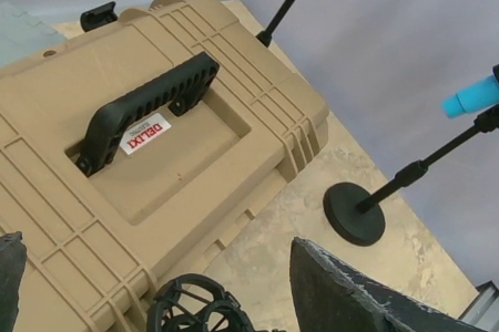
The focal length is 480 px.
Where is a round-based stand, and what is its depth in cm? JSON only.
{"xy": [360, 226], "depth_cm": 73.9}
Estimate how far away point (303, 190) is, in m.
0.755
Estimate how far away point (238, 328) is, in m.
0.330
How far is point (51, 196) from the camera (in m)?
0.336
